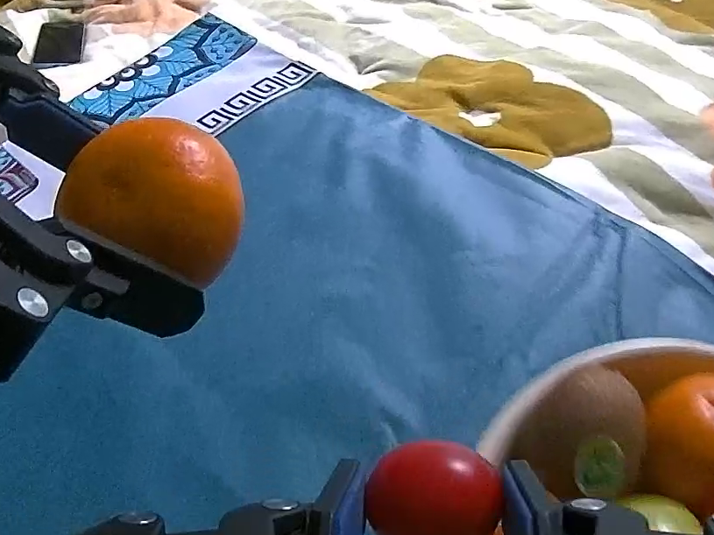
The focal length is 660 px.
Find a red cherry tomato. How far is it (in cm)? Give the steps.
Pixel: (431, 496)
Edges: (372, 471), (493, 531)
Span in the image = √((493 − 372)² + (531 − 471)²) = 135 px
Physical span ≈ 2.9 cm
Distance = focal length × physical span / span in the image = 660 × 2.9 / 135 = 14.2 cm
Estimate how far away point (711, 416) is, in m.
0.232
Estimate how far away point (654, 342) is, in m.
0.273
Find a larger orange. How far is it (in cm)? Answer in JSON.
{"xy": [149, 184], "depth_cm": 14.7}
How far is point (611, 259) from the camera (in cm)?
34.8
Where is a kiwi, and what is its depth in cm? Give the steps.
Pixel: (592, 412)
Edges: (546, 396), (636, 480)
Span in the image = √((636 − 546)² + (480 − 396)²) = 123 px
Physical span ≈ 4.7 cm
Distance = focal length × physical span / span in the image = 660 × 4.7 / 123 = 25.2 cm
